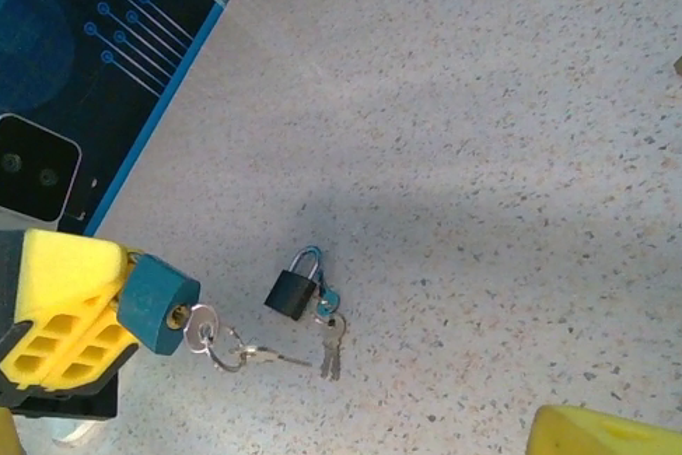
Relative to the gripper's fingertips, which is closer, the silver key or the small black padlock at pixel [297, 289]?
the silver key
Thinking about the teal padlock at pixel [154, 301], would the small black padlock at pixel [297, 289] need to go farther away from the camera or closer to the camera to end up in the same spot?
closer
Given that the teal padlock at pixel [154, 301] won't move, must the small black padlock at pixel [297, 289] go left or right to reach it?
left
